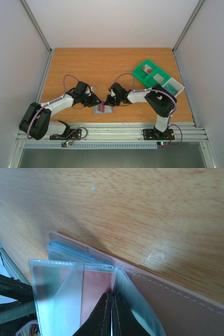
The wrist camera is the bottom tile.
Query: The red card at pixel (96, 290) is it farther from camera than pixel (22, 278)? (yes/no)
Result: no
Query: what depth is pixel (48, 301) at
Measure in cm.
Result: 9.9 cm
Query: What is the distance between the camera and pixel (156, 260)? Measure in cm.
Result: 6.8 cm
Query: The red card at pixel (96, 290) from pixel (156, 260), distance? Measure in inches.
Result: 1.8 in
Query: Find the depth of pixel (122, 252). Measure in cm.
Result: 8.3 cm
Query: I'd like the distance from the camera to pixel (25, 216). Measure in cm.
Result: 19.4 cm
